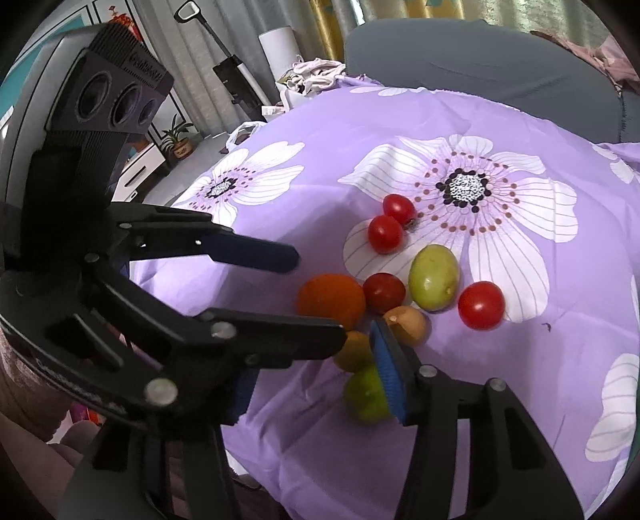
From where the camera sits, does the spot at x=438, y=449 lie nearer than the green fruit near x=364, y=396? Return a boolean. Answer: True
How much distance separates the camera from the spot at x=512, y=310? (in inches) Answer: Maybe 5.0 inches.
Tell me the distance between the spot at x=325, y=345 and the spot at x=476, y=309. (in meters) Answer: approx 0.095 meters
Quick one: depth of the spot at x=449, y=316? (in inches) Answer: About 5.7 inches.
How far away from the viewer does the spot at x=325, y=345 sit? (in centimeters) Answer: The spot at x=325, y=345 sits about 9.1 centimeters away.
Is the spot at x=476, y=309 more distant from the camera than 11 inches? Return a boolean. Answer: False
